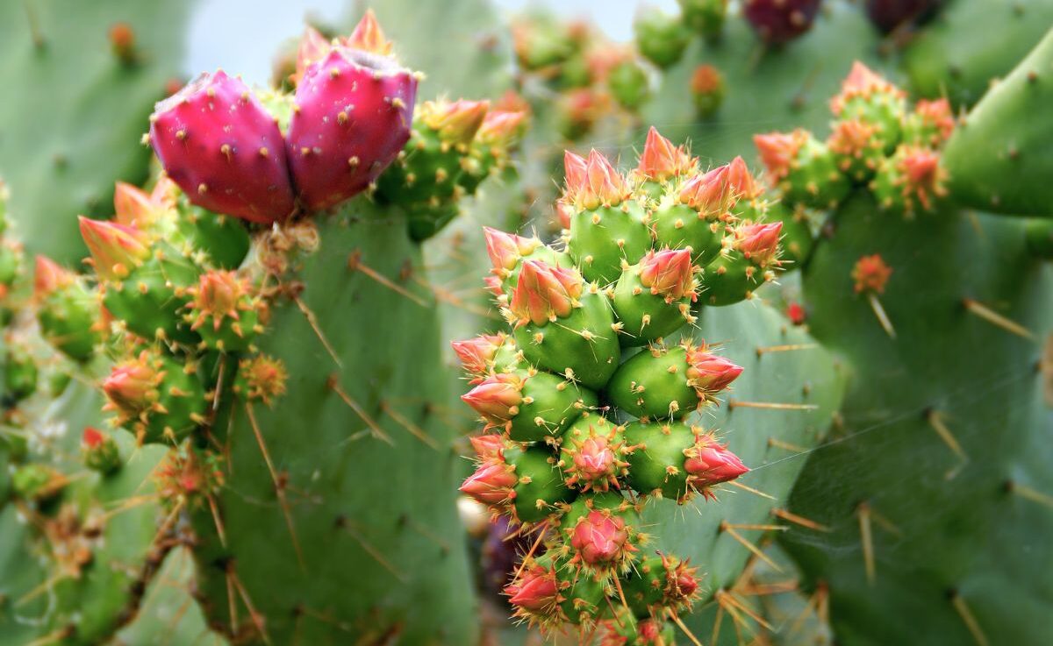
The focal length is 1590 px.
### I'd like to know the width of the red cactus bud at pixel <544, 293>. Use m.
0.029 m

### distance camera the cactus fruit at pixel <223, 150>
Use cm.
66.1 cm

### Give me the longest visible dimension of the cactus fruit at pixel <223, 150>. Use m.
0.070 m

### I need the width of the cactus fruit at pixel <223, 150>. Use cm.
4.8 cm

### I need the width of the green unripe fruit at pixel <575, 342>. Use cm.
3.8 cm

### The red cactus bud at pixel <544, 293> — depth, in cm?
59.3 cm

